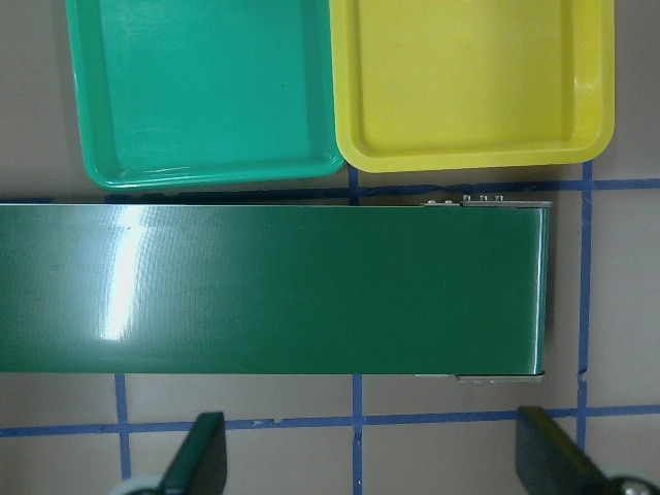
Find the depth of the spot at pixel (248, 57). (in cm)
46.4 centimetres
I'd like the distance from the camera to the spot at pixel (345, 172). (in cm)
47.8 centimetres
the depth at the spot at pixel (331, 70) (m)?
0.465 metres
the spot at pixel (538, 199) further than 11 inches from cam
Yes
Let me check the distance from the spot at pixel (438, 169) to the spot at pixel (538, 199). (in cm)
11.5 centimetres
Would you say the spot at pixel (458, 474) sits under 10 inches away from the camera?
No
